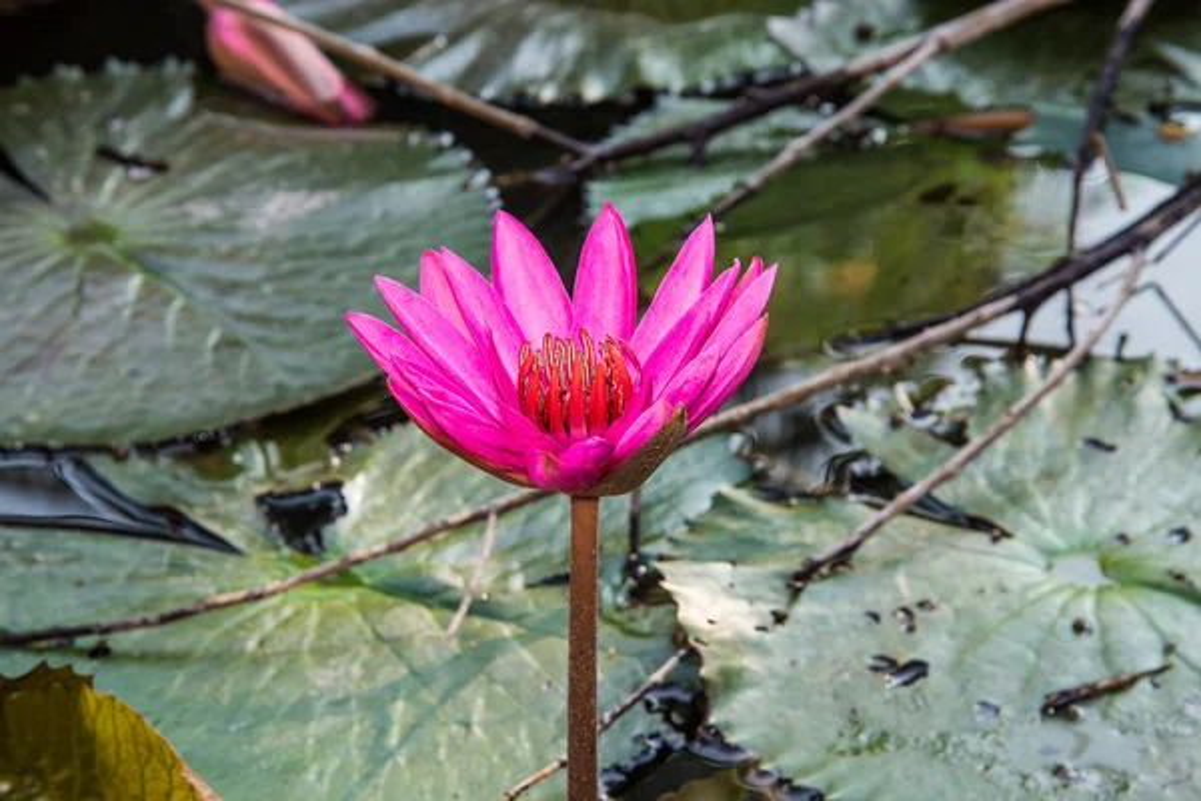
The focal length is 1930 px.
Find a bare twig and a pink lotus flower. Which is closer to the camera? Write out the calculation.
Bare twig: at (975, 443), depth ≈ 74.6 cm
Pink lotus flower: at (567, 355), depth ≈ 53.3 cm
Compare the depths: 53.3 < 74.6
Closer: pink lotus flower
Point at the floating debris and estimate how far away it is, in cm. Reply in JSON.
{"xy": [1095, 689], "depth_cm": 65.6}
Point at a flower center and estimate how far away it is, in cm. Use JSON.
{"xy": [575, 383], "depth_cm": 51.8}
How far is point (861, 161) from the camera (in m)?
1.10
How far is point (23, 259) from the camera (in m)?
0.95
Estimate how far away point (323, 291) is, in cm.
93.8
